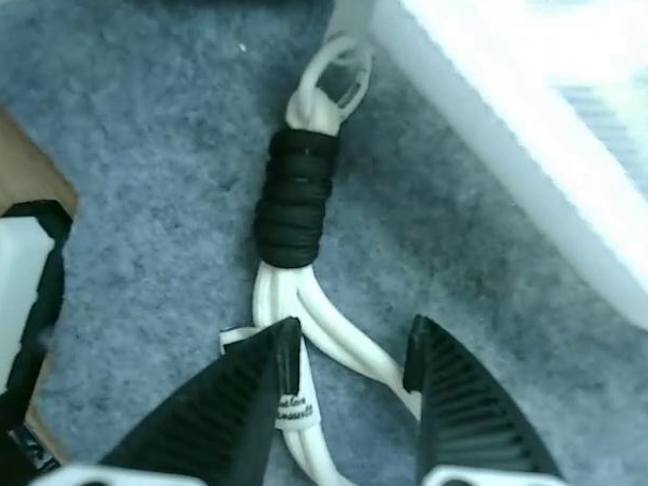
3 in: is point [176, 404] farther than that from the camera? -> yes
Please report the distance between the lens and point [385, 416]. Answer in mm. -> 131 mm
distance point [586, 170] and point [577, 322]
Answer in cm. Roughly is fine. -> 5 cm
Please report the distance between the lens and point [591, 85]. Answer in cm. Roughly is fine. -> 11 cm
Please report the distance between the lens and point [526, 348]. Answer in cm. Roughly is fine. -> 12 cm
